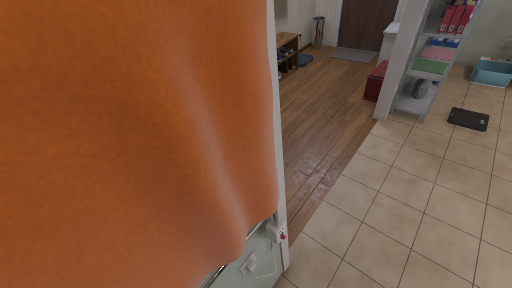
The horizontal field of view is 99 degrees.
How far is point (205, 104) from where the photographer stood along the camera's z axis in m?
0.202

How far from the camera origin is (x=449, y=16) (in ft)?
5.571

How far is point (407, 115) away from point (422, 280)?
5.461 ft

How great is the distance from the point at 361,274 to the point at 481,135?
1.817 metres

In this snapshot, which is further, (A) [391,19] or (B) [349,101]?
(A) [391,19]

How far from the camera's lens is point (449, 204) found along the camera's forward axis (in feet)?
5.269

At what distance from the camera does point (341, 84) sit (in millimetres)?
2967

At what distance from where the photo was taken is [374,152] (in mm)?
2046

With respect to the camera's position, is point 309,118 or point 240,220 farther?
point 309,118

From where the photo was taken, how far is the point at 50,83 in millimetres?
115

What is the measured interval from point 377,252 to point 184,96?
1701 mm

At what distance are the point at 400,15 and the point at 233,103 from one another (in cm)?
387.9

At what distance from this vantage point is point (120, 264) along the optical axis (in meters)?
0.192

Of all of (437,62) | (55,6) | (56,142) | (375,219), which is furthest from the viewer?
(437,62)

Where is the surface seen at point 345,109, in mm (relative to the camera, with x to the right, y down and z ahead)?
(1047, -404, 2565)

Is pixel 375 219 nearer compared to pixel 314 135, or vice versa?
pixel 375 219

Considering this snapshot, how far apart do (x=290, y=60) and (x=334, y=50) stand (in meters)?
1.070

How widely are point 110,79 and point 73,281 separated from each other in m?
0.147

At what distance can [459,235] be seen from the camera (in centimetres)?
144.9

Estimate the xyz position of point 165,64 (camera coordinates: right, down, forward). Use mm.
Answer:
(-62, -55, 151)

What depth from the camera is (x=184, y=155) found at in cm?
18.3

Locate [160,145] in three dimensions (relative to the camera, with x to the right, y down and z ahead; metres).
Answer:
(-0.074, 0.001, 0.170)

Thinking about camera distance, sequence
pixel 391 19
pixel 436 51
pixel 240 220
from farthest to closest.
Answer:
pixel 391 19
pixel 436 51
pixel 240 220
